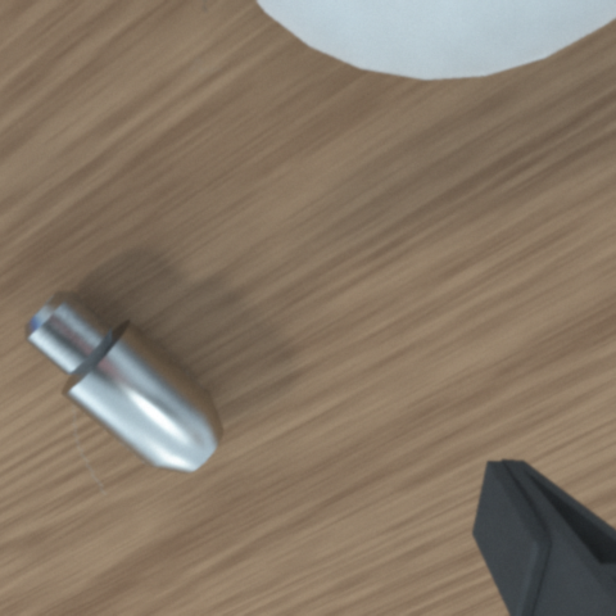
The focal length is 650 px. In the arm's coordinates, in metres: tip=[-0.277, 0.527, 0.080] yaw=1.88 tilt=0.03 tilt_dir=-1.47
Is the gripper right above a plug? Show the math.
Plug: pixel (127, 384)
Where the gripper would land: (240, 352)
Offset right in the image ~ -0.021 m
Offset up in the image ~ 0.001 m
Image right, in the arm's axes = (cos(yaw), sin(yaw)) = (cos(1.88), sin(1.88)) = (-0.304, 0.953)
Image up, in the arm's axes = (-sin(yaw), cos(yaw)) = (-0.953, -0.304)
Move = offset right * image right + offset up * image up = -0.021 * (-0.304, 0.953) + 0.001 * (-0.953, -0.304) = (0.005, -0.020) m
New position = tip + move = (-0.277, 0.527) + (0.005, -0.020) = (-0.272, 0.507) m
Length of the move = sqrt(0.005**2 + (-0.020)**2) = 0.021 m
Lined up (within 0.02 m)? 0.021 >= 0.02, so no
